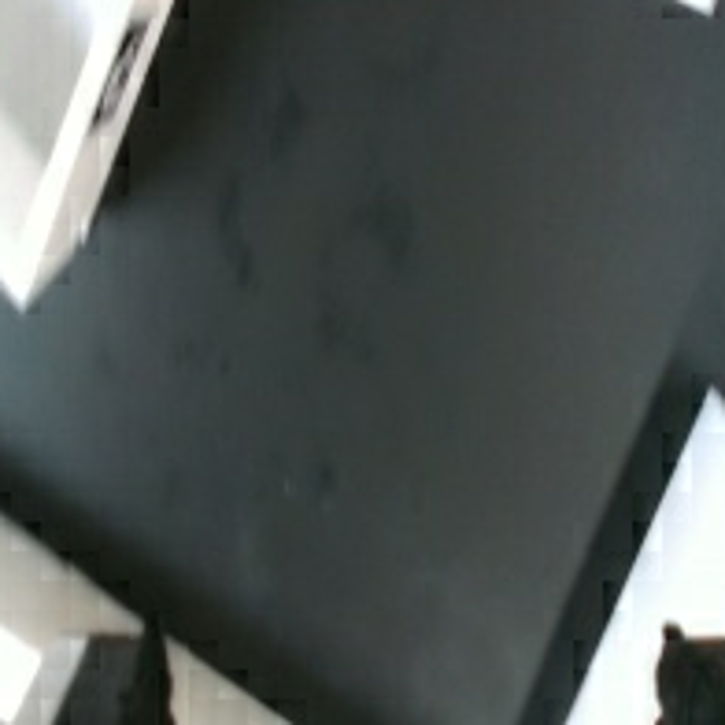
From this vantage point, how far off is the surface at (249,53)? 195 millimeters
From this vantage point, how far off is the surface at (482,700)? 248 millimeters
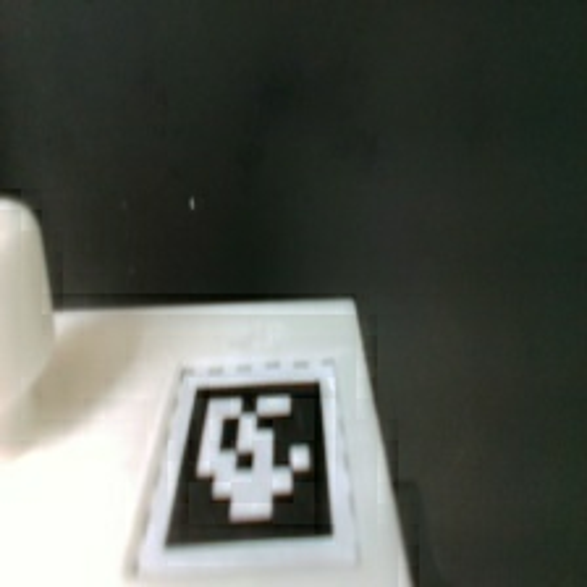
From this vantage point, how far off is the surface at (255,300)? 135 millimeters
From this vantage point, how far off is the surface at (85,184)? 125 millimeters
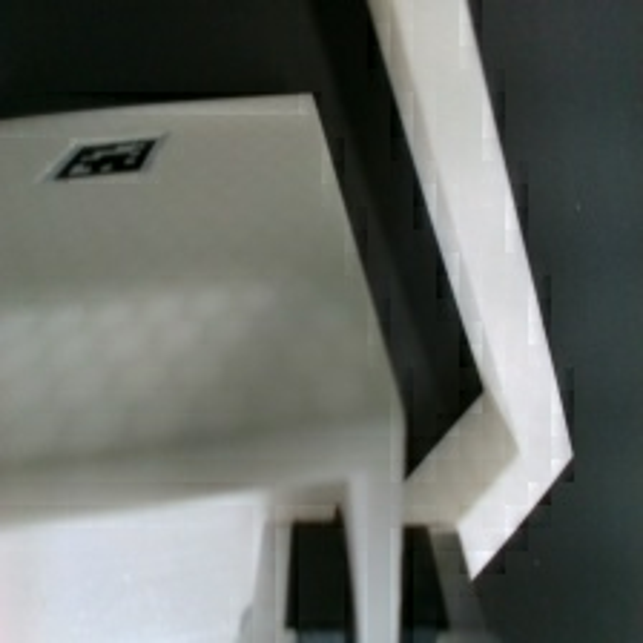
From this vantage point, how far off is the surface at (437,374)? 206 millimeters
From this vantage point, how far off is the surface at (558,104)? 187 millimeters
